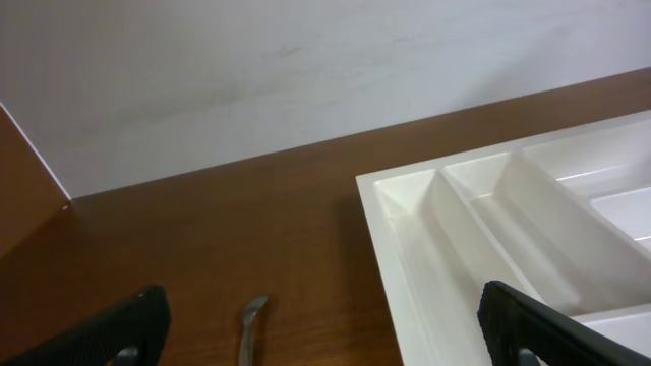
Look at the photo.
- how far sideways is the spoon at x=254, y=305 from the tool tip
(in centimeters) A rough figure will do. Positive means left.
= +7
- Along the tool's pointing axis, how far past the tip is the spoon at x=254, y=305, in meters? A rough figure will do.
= 0.16
